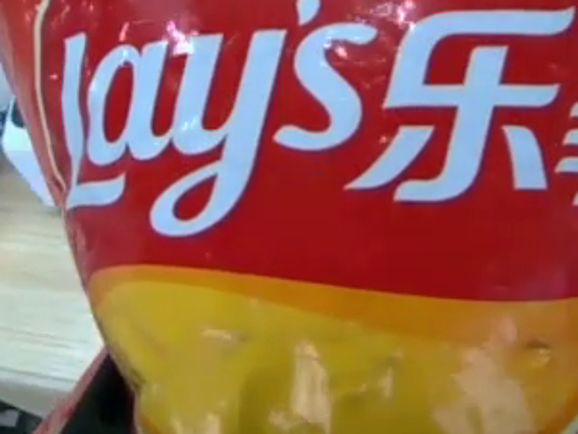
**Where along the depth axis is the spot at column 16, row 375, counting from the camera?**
Estimated at 34.7 centimeters.

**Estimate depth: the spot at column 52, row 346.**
Roughly 34.8 centimeters from the viewpoint.

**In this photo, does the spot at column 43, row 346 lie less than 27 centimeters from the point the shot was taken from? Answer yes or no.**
no

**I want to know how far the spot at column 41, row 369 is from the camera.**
Around 34.4 centimeters.

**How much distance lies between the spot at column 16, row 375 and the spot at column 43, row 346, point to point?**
Around 2.1 centimeters.

